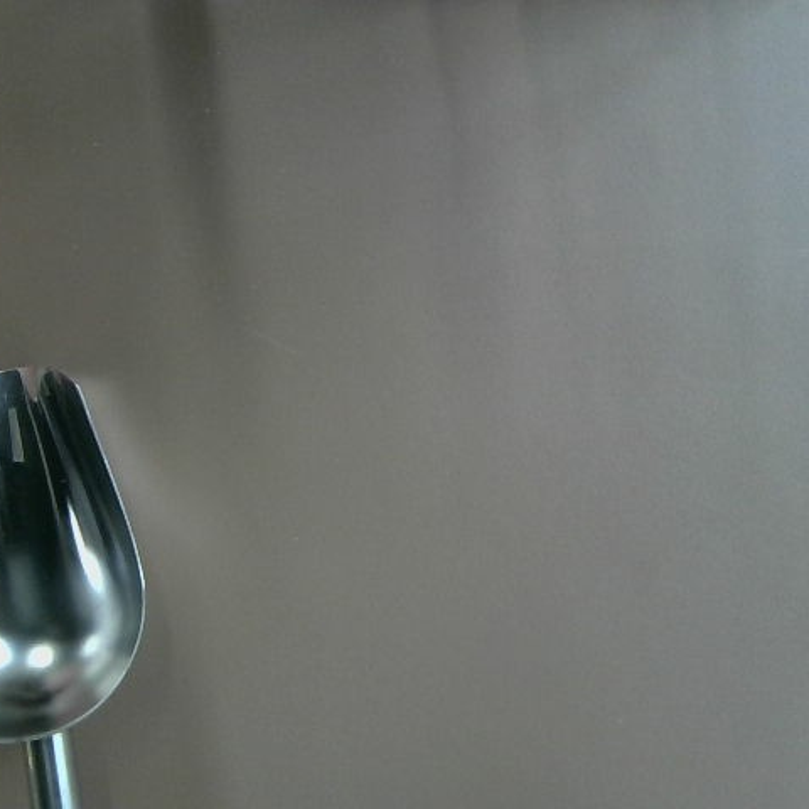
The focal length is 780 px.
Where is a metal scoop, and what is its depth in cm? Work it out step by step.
Pixel: (17, 558)
Endpoints: (11, 742), (31, 370)
Apparent size = √((31 - 11)² + (742 - 370)²) = 373 px
Actual size ≈ 14.5 cm
Depth = focal length · actual size / apparent size = 780 · 14.5 / 373 = 30.3 cm
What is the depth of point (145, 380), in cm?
34.0
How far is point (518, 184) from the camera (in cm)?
35.0
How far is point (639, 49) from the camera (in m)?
0.35
